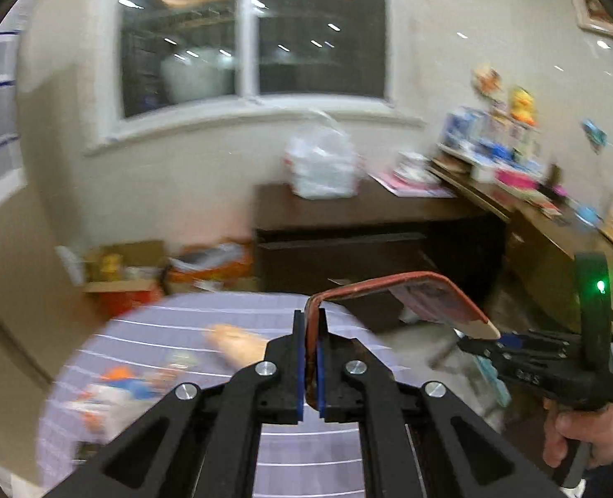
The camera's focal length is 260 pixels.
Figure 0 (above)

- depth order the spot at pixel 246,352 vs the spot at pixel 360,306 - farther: the spot at pixel 360,306
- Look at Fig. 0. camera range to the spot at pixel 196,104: 96 centimetres
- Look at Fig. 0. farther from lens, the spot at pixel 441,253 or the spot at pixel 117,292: the spot at pixel 441,253
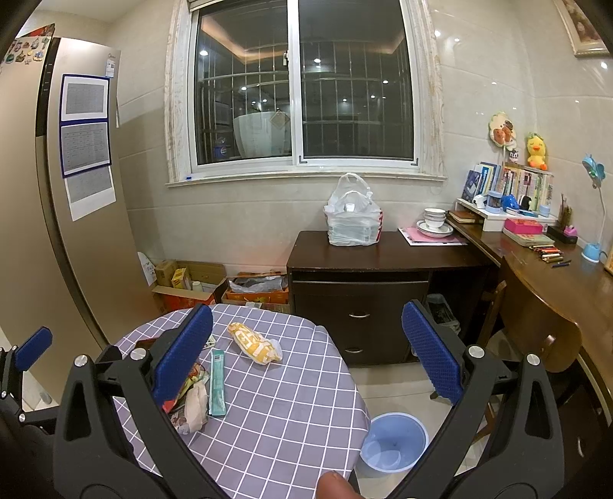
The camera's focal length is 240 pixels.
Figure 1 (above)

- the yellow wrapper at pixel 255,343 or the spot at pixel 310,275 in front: the yellow wrapper at pixel 255,343
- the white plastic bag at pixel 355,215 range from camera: 99 centimetres
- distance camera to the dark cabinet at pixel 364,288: 88 centimetres
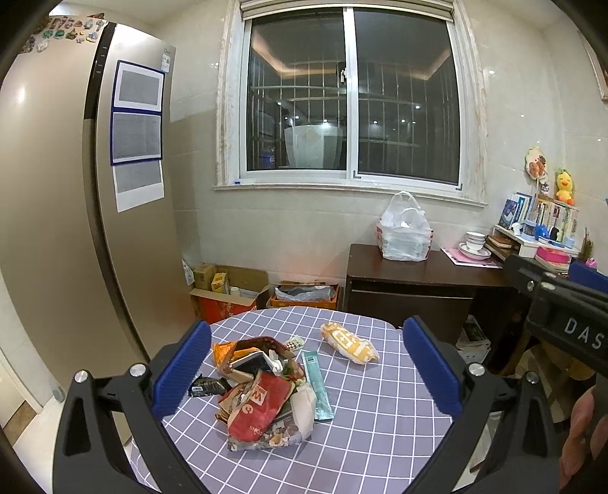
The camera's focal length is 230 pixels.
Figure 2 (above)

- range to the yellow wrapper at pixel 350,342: 42 centimetres
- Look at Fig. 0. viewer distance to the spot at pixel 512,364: 12 centimetres
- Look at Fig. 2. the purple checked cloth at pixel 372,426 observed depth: 28 centimetres
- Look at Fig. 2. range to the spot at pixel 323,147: 128 centimetres
